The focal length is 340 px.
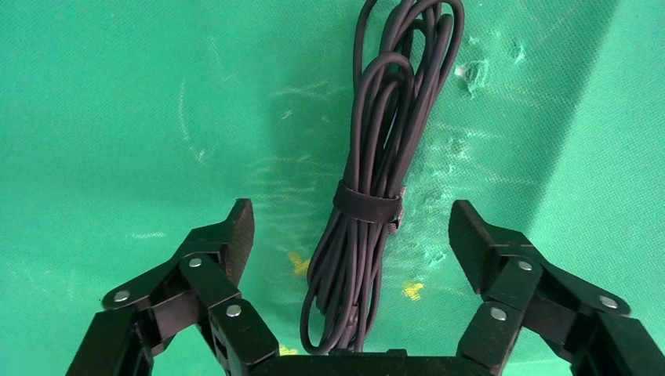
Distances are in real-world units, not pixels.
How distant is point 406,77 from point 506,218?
94 millimetres

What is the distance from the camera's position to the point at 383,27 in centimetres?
15.1

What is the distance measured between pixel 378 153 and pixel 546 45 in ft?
0.30

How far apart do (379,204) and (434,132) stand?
47mm

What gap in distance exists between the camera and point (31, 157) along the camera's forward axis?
16.9cm

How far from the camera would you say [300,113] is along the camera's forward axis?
163mm

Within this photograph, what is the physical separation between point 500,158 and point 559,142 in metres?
0.03

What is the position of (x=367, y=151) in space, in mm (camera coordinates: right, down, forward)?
(14, -17, 146)

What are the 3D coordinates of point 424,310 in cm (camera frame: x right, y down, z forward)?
(5.3, 6.9, 19.9)

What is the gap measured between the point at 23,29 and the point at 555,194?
0.26 metres

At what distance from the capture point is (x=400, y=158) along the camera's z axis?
14.6 centimetres

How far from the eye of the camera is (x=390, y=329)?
8.00 inches

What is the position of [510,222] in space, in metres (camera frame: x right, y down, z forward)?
(0.093, 0.016, 0.179)

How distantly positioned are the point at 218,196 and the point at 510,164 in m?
0.15

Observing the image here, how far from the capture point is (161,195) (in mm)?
174

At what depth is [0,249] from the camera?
0.18 meters

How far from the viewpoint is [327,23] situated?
15.1cm

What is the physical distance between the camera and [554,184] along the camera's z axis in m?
0.17
